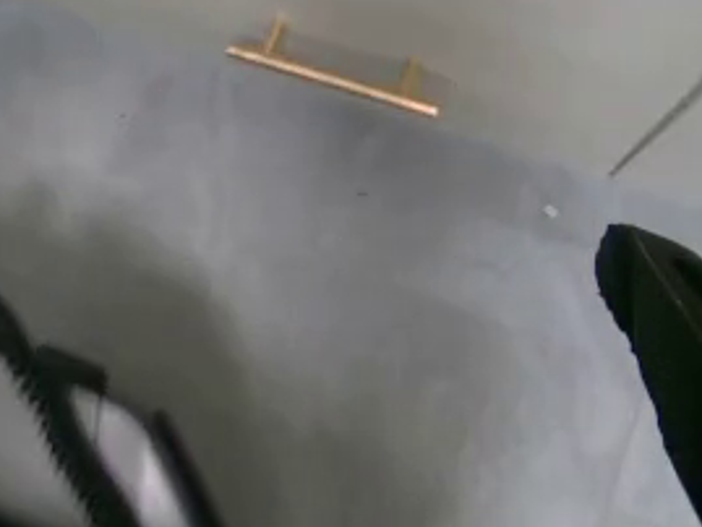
Please determine whether the surface at (x=249, y=316) is closer to the camera than the surface at (x=664, y=173). (yes/no) -> No
depth check: the surface at (x=536, y=79) vs the surface at (x=129, y=74), which is farther -> surface at (x=129, y=74)
Looking at this photo, what's the depth of the surface at (x=204, y=311) in mm? -> 752
